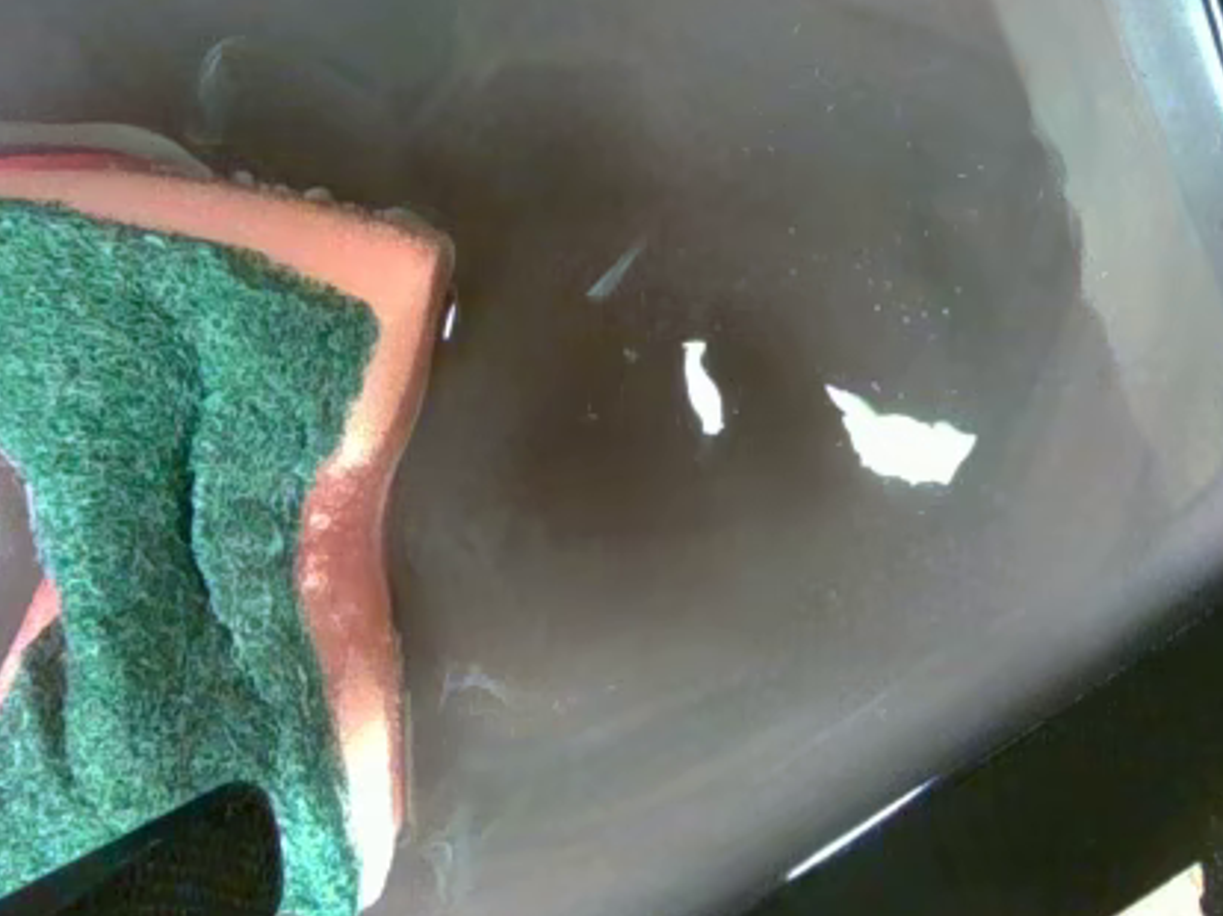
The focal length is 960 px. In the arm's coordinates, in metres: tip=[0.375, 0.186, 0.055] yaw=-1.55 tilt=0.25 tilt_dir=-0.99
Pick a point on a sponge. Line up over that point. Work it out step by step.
Sponge: pixel (166, 323)
Spot straight below the gripper: (660, 605)
Offset right in the picture ≈ -0.053 m
Offset up in the picture ≈ 0.048 m
Picture right, in the arm's axes = (cos(yaw), sin(yaw)) = (cos(-1.55), sin(-1.55)) = (0.021, -1.000)
Picture up, in the arm's axes = (-sin(yaw), cos(yaw)) = (1.000, 0.021)
Move = offset right × picture right + offset up × picture up = -0.053 × (0.021, -1.000) + 0.048 × (1.000, 0.021) = (0.047, 0.054) m
Goal = tip + move = (0.375, 0.186) + (0.047, 0.054) = (0.422, 0.240) m
Distance to move = √(0.047² + 0.054²) = 0.072 m
Already lined up (within 0.02 m)? 0.072 ≥ 0.02, so no
